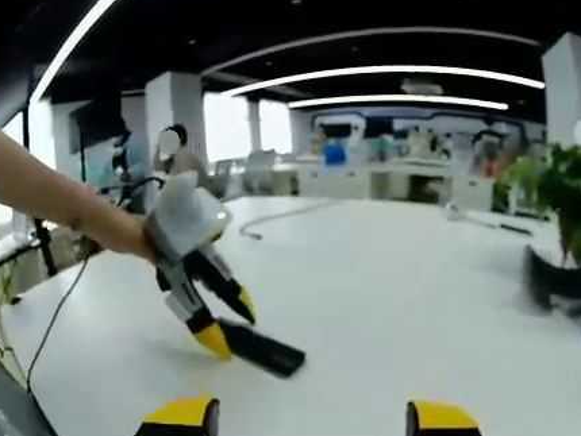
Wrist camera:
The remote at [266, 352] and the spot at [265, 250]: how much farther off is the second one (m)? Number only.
0.36

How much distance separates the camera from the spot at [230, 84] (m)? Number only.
4.49

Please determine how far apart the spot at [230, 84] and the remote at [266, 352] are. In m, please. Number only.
4.98

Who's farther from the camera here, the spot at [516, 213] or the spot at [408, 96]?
spot at [408, 96]

